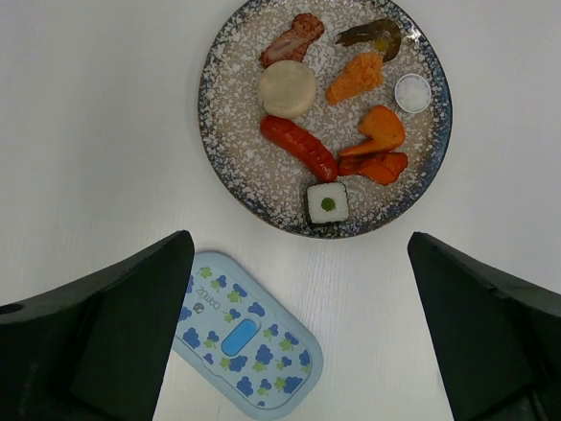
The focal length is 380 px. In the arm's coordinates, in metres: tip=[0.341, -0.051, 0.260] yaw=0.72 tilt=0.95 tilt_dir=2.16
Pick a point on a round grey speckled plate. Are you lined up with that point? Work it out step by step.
Round grey speckled plate: at (236, 148)
Where the gripper would land if it went straight down: (264, 230)
Error right in the image: about -0.030 m
Error up in the image: about 0.084 m
Image right, in the arm's axes = (cos(yaw), sin(yaw)) = (cos(0.72), sin(0.72)) = (0.752, 0.659)
Image up, in the arm's axes = (-sin(yaw), cos(yaw)) = (-0.659, 0.752)
Move = error right * image right + error up * image up = -0.030 * (0.752, 0.659) + 0.084 * (-0.659, 0.752) = (-0.078, 0.043) m
Goal = tip + move = (0.341, -0.051) + (-0.078, 0.043) = (0.263, -0.008) m
Length of the move = sqrt((-0.078)^2 + 0.043^2) = 0.089 m
Lined up (within 0.02 m)? 0.089 >= 0.02, so no
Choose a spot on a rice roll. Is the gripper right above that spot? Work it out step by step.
Rice roll: at (328, 203)
Where the gripper would land if it went straight down: (264, 230)
Error right in the image: about 0.061 m
Error up in the image: about 0.027 m
Image right, in the arm's axes = (cos(yaw), sin(yaw)) = (cos(0.72), sin(0.72)) = (0.752, 0.659)
Image up, in the arm's axes = (-sin(yaw), cos(yaw)) = (-0.659, 0.752)
Move = error right * image right + error up * image up = 0.061 * (0.752, 0.659) + 0.027 * (-0.659, 0.752) = (0.028, 0.061) m
Goal = tip + move = (0.341, -0.051) + (0.028, 0.061) = (0.369, 0.010) m
Length of the move = sqrt(0.028^2 + 0.061^2) = 0.067 m
Lined up (within 0.02 m)? 0.067 >= 0.02, so no
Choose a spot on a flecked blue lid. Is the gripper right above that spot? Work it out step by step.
Flecked blue lid: at (247, 335)
Where the gripper would land if it went straight down: (264, 230)
Error right in the image: about -0.015 m
Error up in the image: about -0.107 m
Image right, in the arm's axes = (cos(yaw), sin(yaw)) = (cos(0.72), sin(0.72)) = (0.752, 0.659)
Image up, in the arm's axes = (-sin(yaw), cos(yaw)) = (-0.659, 0.752)
Move = error right * image right + error up * image up = -0.015 * (0.752, 0.659) + (-0.107) * (-0.659, 0.752) = (0.059, -0.090) m
Goal = tip + move = (0.341, -0.051) + (0.059, -0.090) = (0.400, -0.141) m
Length of the move = sqrt(0.059^2 + (-0.090)^2) = 0.108 m
Lined up (within 0.02 m)? 0.108 >= 0.02, so no
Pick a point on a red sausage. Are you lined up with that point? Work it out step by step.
Red sausage: at (298, 148)
Where the gripper would land if it went straight down: (264, 230)
Error right in the image: about 0.031 m
Error up in the image: about 0.082 m
Image right, in the arm's axes = (cos(yaw), sin(yaw)) = (cos(0.72), sin(0.72)) = (0.752, 0.659)
Image up, in the arm's axes = (-sin(yaw), cos(yaw)) = (-0.659, 0.752)
Move = error right * image right + error up * image up = 0.031 * (0.752, 0.659) + 0.082 * (-0.659, 0.752) = (-0.031, 0.082) m
Goal = tip + move = (0.341, -0.051) + (-0.031, 0.082) = (0.310, 0.031) m
Length of the move = sqrt((-0.031)^2 + 0.082^2) = 0.088 m
Lined up (within 0.02 m)? 0.088 >= 0.02, so no
